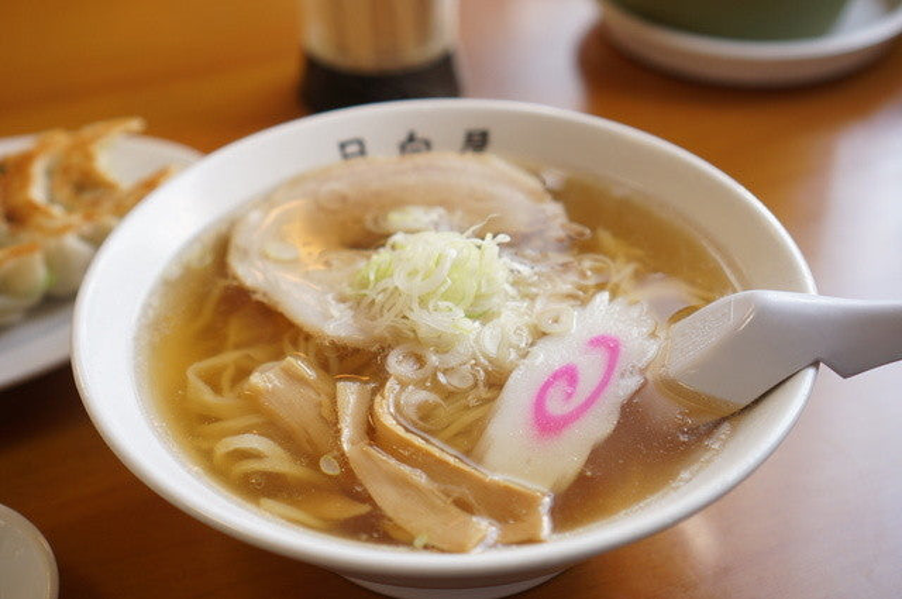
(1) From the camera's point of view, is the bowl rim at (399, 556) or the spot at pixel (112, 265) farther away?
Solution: the spot at pixel (112, 265)
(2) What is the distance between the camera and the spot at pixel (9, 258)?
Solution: 50.5cm
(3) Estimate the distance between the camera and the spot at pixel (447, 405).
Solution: 41.3cm
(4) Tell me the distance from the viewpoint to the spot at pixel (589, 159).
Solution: 48.8cm
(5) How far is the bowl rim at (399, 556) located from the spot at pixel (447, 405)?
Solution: 7.7cm
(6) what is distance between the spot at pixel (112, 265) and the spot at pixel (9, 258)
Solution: 9.5cm
